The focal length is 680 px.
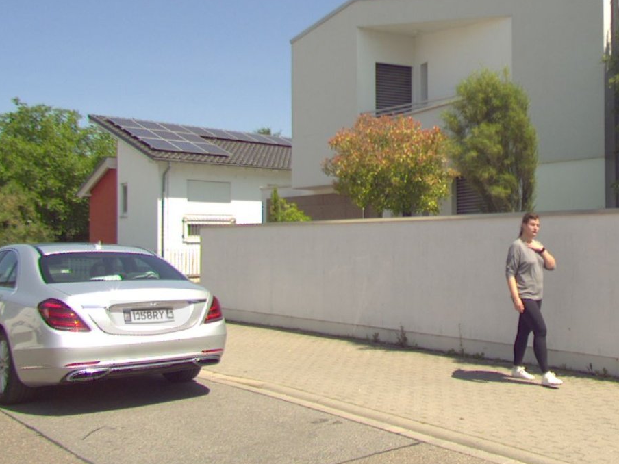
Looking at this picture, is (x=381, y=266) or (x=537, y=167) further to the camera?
(x=381, y=266)

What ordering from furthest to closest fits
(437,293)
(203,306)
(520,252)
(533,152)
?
(437,293) > (533,152) > (520,252) > (203,306)

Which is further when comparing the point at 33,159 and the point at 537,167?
the point at 33,159

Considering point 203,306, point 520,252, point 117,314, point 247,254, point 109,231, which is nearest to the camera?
point 117,314

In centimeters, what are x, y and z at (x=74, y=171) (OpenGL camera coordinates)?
(-1366, 352, -4381)

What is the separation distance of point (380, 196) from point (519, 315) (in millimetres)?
5771

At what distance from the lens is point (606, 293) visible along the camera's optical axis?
685 centimetres

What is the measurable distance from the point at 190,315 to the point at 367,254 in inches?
171

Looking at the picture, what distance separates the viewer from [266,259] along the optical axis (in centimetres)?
1227

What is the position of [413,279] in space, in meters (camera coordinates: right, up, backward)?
(1.42, -0.64, -9.26)

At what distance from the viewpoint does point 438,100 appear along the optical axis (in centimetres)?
1599

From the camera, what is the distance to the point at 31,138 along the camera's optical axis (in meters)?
47.3

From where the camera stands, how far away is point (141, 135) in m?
28.0

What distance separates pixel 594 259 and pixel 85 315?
16.2 feet

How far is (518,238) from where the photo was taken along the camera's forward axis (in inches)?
274

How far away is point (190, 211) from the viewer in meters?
26.1

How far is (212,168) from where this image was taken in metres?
25.9

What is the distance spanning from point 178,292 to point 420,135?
677cm

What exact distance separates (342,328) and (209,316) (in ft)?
14.8

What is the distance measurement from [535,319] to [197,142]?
23.8 m

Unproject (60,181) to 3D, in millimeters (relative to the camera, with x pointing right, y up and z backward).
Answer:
(-14862, 3006, -45165)

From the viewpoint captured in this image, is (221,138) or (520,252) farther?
(221,138)

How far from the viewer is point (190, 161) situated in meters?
26.0
